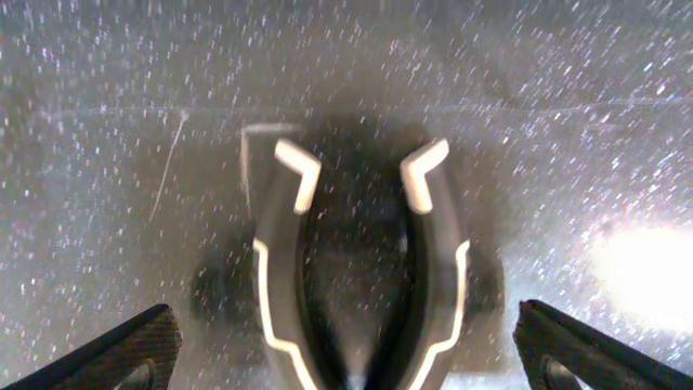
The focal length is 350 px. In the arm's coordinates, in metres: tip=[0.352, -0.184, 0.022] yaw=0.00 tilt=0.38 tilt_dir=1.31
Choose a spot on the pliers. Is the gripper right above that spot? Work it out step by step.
Pliers: pixel (284, 271)
Spot straight below the gripper: (339, 311)
Gap right in the picture: about -0.015 m
Gap up in the picture: about 0.017 m
Picture right, in the arm's axes = (cos(yaw), sin(yaw)) = (cos(0.00), sin(0.00)) = (1.000, 0.000)
Picture up, in the arm's axes = (-sin(yaw), cos(yaw)) = (0.000, 1.000)
Move = gap right * picture right + gap up * picture up = -0.015 * (1.000, 0.000) + 0.017 * (0.000, 1.000) = (-0.015, 0.017) m
Target = tip + move = (0.352, -0.184) + (-0.015, 0.017) = (0.337, -0.167) m
Distance to move = sqrt((-0.015)^2 + 0.017^2) = 0.023 m
Lined up (within 0.02 m)? 0.023 >= 0.02, so no
